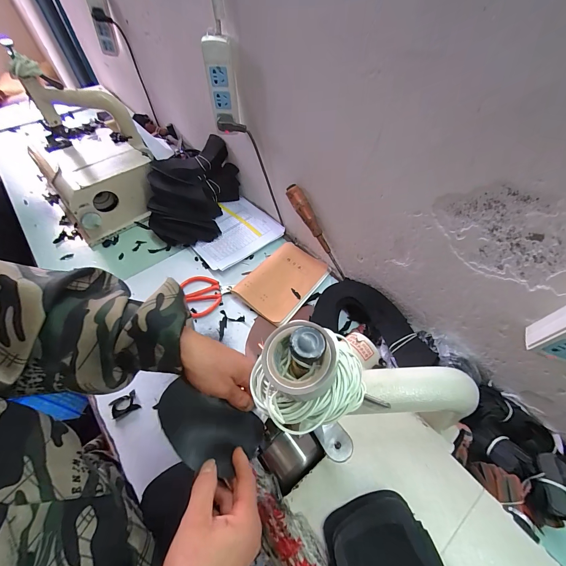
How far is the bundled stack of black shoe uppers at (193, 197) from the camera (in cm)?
76.1
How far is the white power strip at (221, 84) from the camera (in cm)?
56.9
